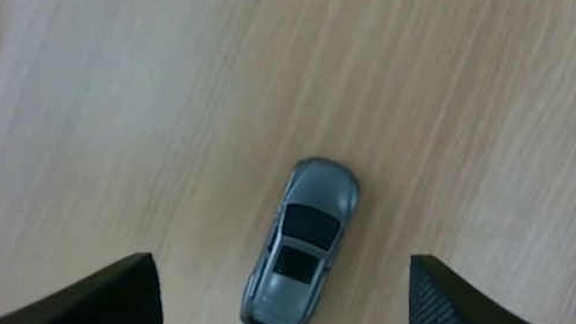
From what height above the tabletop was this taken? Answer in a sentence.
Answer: The camera is 17.7cm above the tabletop.
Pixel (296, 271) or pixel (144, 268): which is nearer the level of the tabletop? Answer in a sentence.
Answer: Of pixel (296, 271) and pixel (144, 268), pixel (296, 271) is lower.
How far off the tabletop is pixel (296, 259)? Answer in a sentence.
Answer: Relative to the tabletop, the height of pixel (296, 259) is 2.2cm.
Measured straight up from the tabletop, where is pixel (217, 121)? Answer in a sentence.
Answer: Relative to the tabletop, the height of pixel (217, 121) is 0.0cm.
